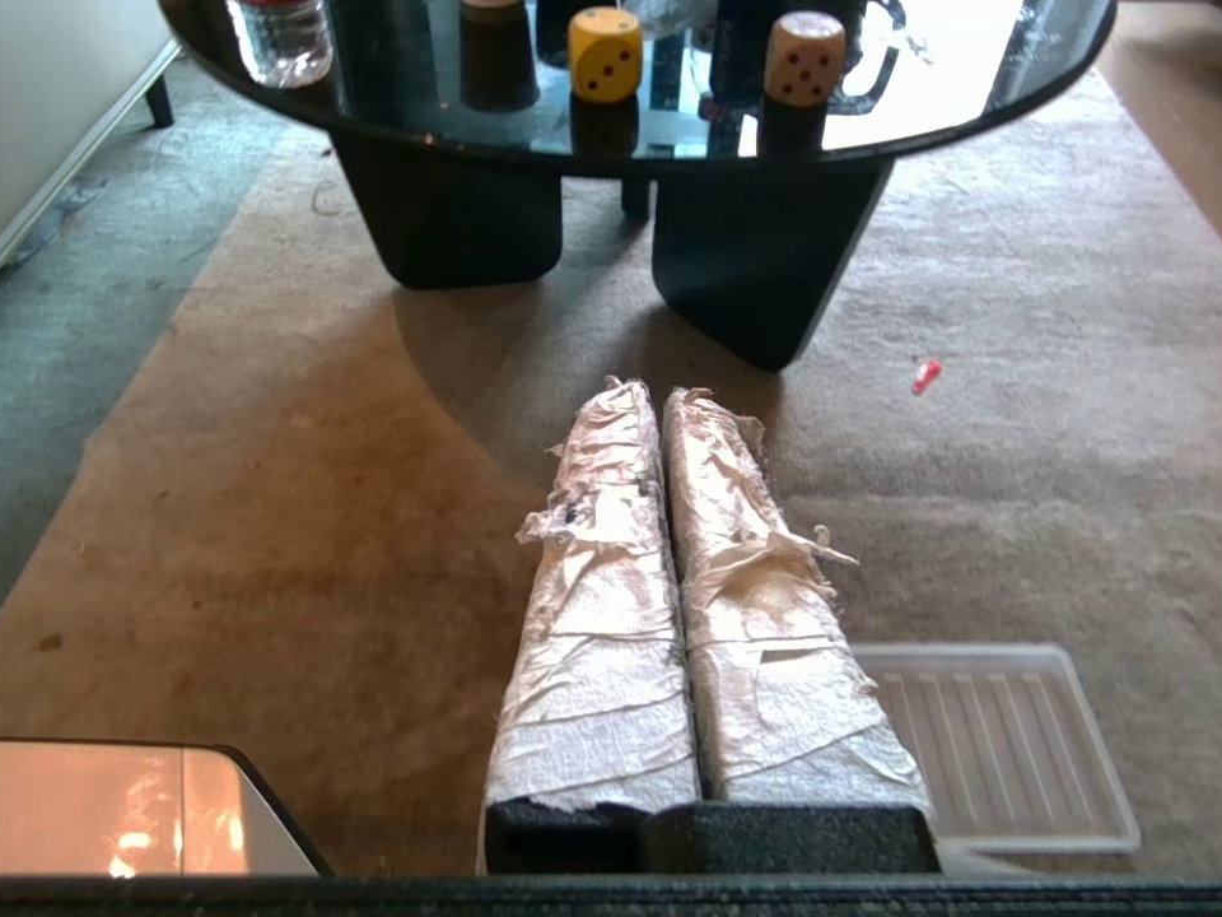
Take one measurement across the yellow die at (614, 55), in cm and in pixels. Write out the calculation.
Physical size ≈ 5.2 cm
Edge pixels: (568, 55), (642, 55)
Size in pixels = 642 − 568 = 74 px
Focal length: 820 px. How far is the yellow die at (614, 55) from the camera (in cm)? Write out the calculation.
Distance from the camera = focal length × physical size ÷ size in pixels = 820 × 5.2 ÷ 74 = 57.6 cm
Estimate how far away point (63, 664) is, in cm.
78.4
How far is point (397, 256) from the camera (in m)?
1.09
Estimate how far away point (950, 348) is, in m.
1.06
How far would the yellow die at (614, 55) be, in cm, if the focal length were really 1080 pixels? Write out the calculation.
Distance from the camera = focal length × physical size ÷ size in pixels = 1080 × 5.2 ÷ 74 = 75.9 cm
